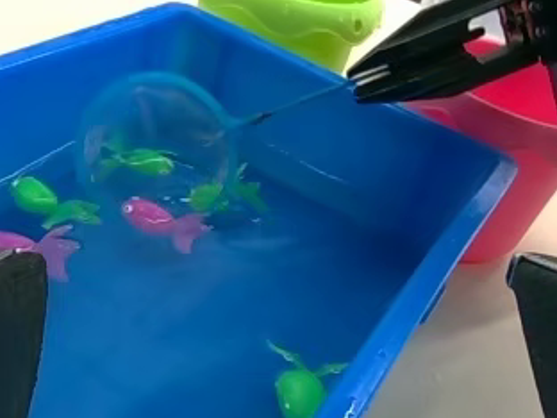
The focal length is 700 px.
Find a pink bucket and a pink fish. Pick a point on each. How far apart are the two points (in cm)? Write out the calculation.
Pink bucket: at (511, 122), depth ≈ 30.6 cm
Pink fish: at (145, 213), depth ≈ 31.8 cm
Offset in the image plane ≈ 16.6 cm
Depth offset = 31.8 - 30.6 = 1.2 cm
Distance = √(offset in the image plane² + depth offset²) = √(16.6² + 1.2²) = 16.6 cm
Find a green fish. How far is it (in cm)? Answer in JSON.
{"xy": [300, 390], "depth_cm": 25.6}
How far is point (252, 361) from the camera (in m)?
0.28
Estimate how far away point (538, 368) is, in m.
0.10
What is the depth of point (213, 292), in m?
0.30
